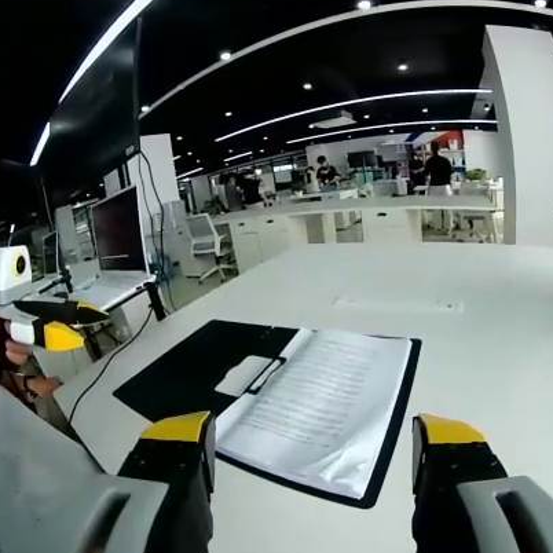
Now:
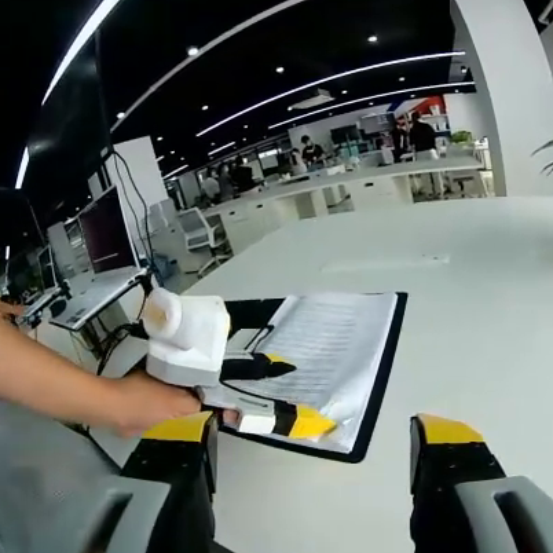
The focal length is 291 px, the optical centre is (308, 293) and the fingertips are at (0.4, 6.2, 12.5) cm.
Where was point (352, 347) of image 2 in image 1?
[366, 392]
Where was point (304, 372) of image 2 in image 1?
[317, 411]
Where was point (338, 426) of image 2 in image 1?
[350, 471]
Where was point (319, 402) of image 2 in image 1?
[332, 446]
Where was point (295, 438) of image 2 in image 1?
[305, 478]
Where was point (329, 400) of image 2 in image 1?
[342, 445]
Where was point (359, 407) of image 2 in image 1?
[371, 455]
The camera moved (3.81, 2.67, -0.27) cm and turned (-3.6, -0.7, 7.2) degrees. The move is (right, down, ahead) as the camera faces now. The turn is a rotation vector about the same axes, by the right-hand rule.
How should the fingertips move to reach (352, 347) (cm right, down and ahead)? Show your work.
Match in image 1: (366, 392)
Lens distortion: too large to triangulate
Depth ≈ 37.9 cm
Right of the camera ≈ 5.9 cm
Down from the camera ≈ 7.1 cm
From the fingertips = (right, down, depth) - fingertips = (5.9, 7.1, 37.9) - (0.4, 6.2, 12.5) = (5.5, 0.9, 25.4) cm
Between the fingers? no
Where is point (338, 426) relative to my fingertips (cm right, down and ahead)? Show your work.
Match in image 1: (350, 471)
Lens distortion: too large to triangulate
Depth ≈ 26.4 cm
Right of the camera ≈ 2.9 cm
Down from the camera ≈ 13.0 cm
From the fingertips = (right, down, depth) - fingertips = (2.9, 13.0, 26.4) - (0.4, 6.2, 12.5) = (2.5, 6.8, 13.9) cm
Between the fingers? no
